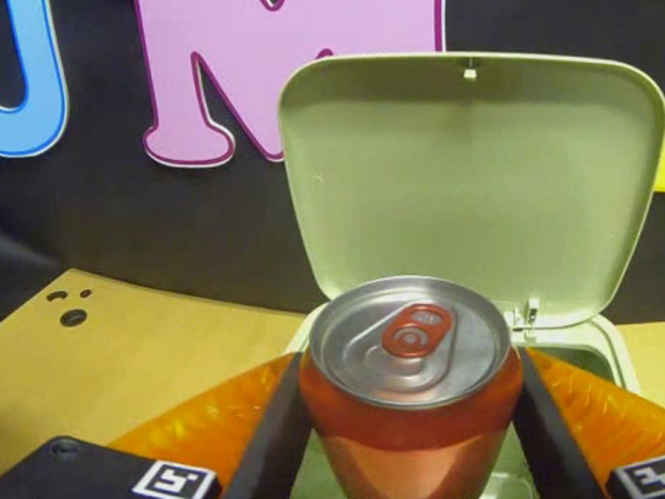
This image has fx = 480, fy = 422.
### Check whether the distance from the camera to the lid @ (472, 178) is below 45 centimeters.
Yes

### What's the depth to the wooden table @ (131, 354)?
65.4 centimeters

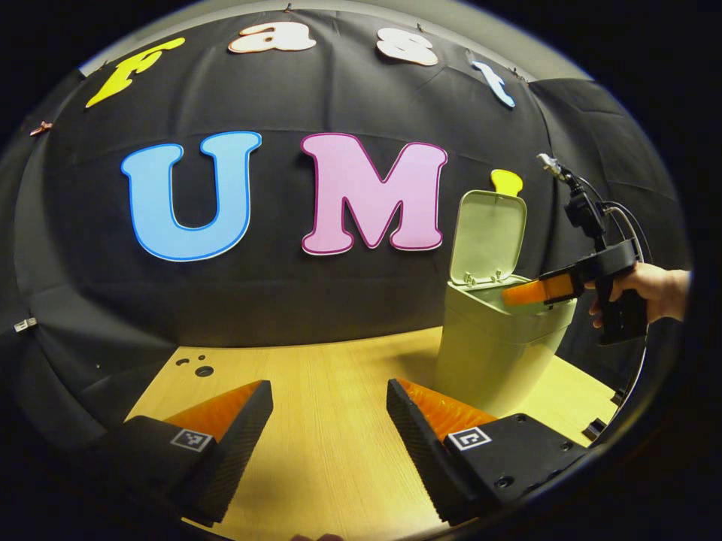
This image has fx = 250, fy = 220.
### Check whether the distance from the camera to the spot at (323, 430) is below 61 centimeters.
Yes

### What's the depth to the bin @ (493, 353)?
29.5 centimeters

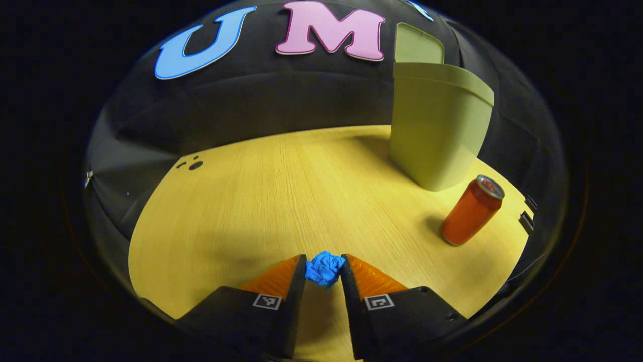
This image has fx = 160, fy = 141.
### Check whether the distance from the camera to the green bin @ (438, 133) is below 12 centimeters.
No

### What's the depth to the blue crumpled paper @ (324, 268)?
11.8 centimeters

